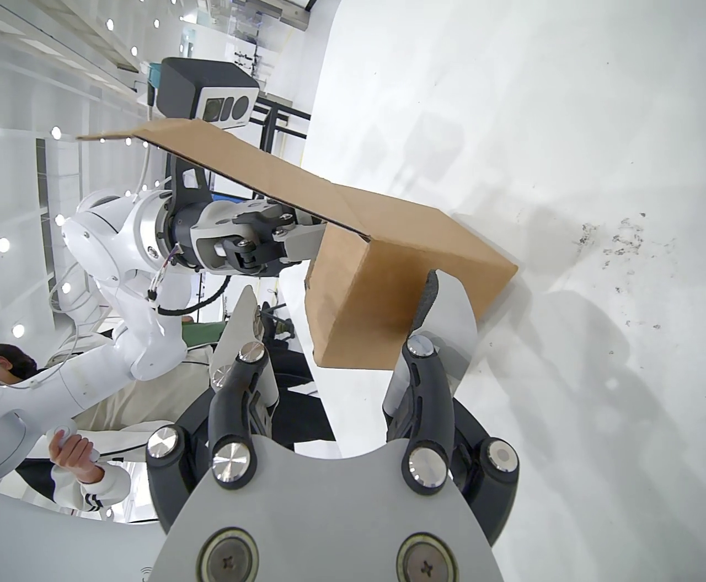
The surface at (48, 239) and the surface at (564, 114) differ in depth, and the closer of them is the surface at (564, 114).
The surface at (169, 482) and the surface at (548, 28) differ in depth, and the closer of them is the surface at (169, 482).
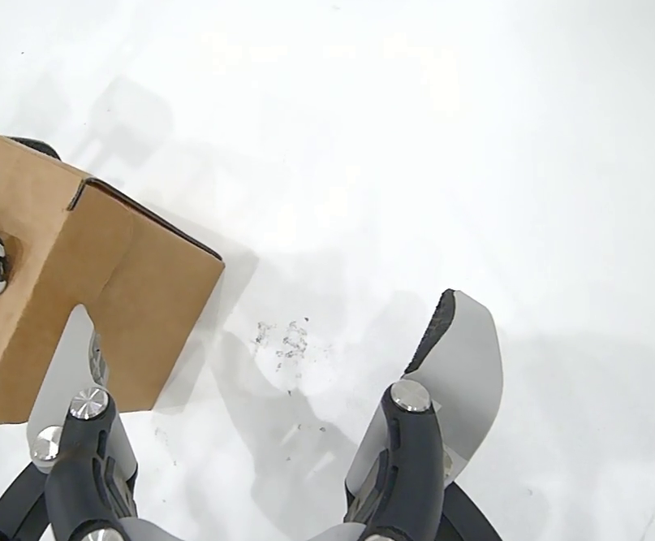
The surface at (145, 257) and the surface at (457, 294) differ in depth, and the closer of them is the surface at (457, 294).
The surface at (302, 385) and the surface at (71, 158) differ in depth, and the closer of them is the surface at (302, 385).
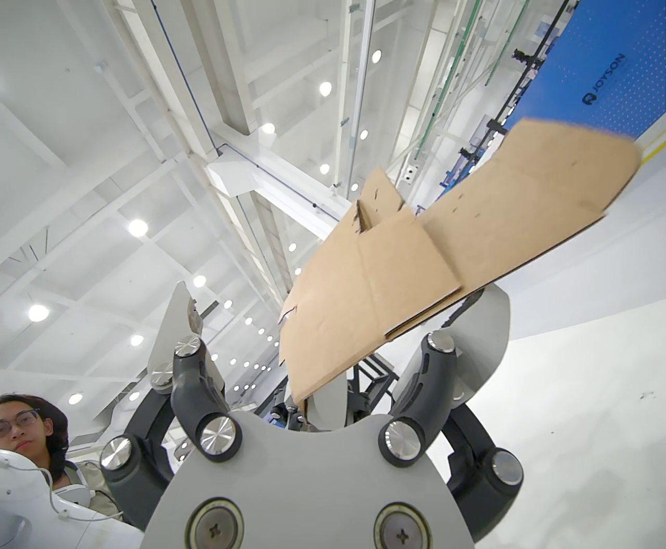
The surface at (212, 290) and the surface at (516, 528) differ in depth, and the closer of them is the surface at (516, 528).
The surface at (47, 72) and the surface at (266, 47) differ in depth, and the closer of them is the surface at (47, 72).
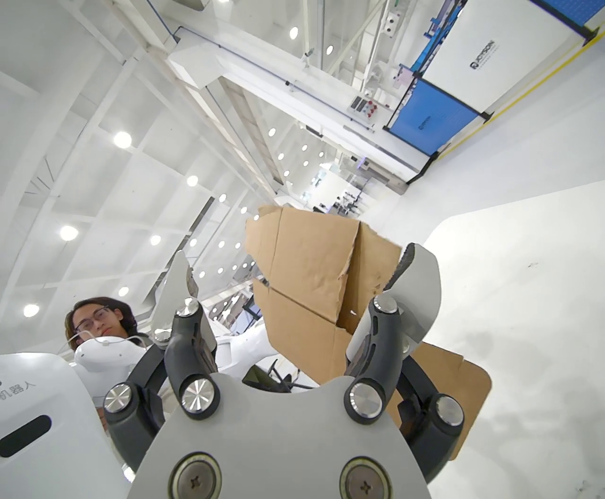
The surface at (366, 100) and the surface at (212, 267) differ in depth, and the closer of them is the surface at (366, 100).
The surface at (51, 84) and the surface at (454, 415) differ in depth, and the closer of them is the surface at (454, 415).
